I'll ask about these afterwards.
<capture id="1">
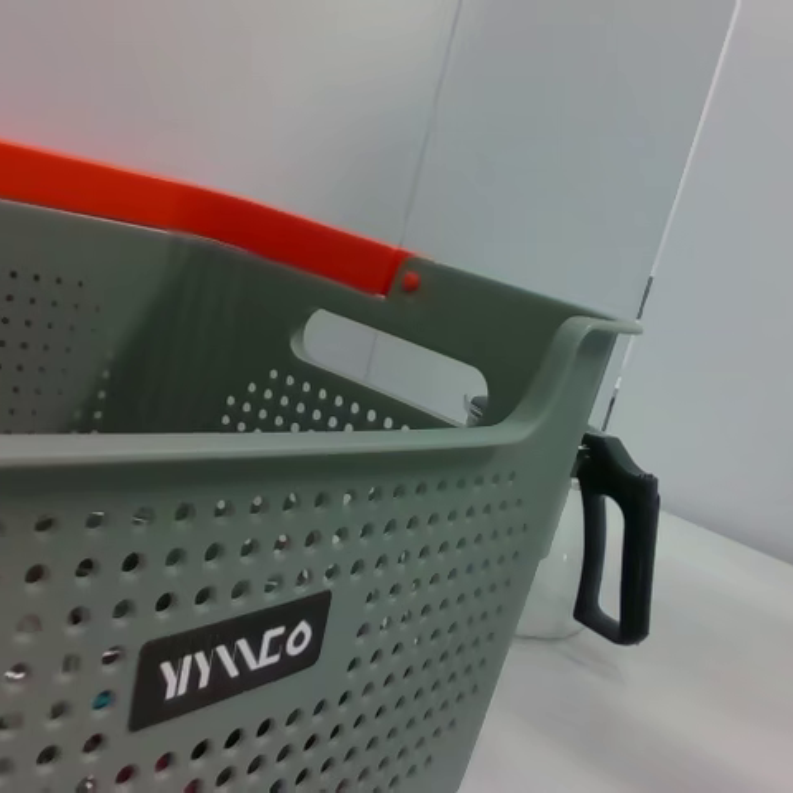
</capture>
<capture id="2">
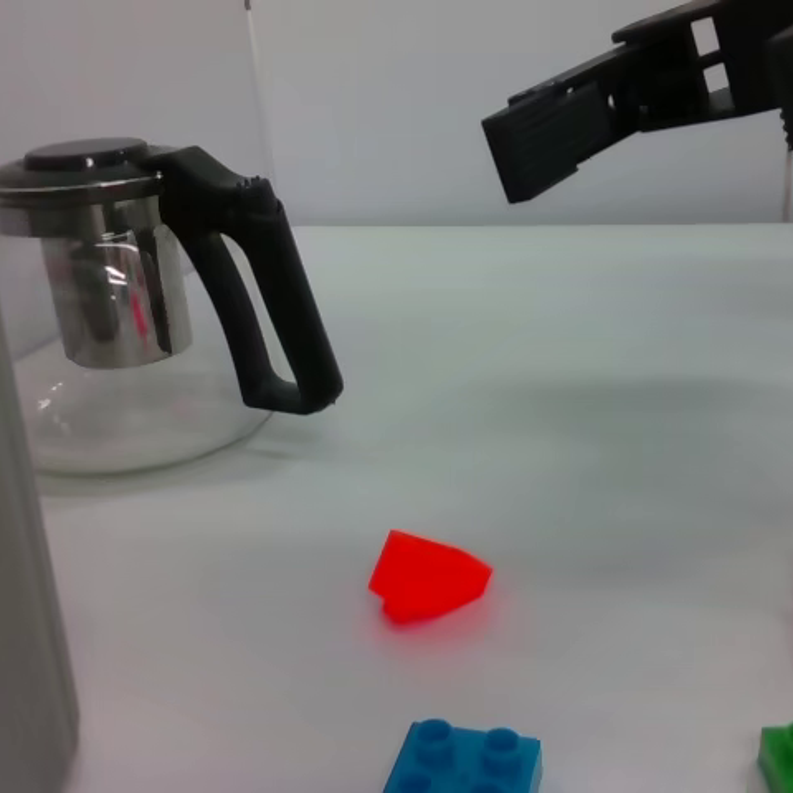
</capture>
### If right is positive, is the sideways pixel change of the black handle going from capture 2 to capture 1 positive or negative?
positive

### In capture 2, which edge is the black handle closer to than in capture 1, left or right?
left

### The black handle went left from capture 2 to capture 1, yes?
no

